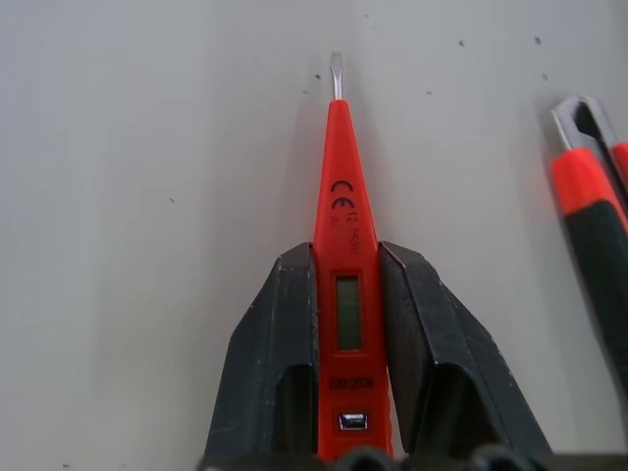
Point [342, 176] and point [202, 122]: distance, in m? 0.044 m
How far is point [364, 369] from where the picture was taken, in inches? 3.3 in
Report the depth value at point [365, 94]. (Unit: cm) 11.7 cm
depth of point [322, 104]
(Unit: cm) 11.4 cm
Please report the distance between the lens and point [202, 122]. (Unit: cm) 10.9 cm
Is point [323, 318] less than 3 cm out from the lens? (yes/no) No
